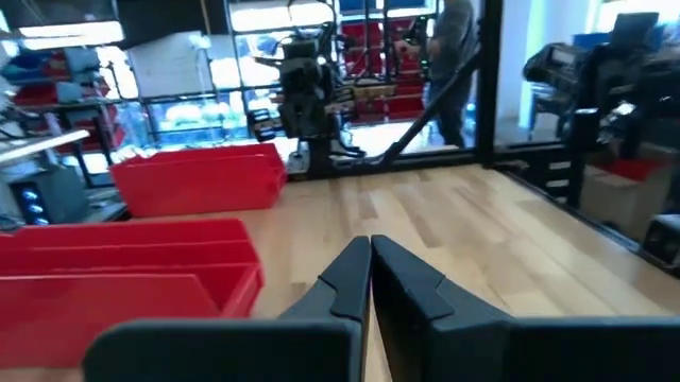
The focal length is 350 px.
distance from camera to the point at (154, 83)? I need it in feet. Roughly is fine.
9
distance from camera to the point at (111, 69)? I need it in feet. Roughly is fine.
9
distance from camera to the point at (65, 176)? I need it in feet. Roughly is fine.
9
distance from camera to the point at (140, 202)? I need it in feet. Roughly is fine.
2
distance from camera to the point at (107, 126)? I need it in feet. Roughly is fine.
9
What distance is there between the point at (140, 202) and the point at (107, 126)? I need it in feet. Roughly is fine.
9
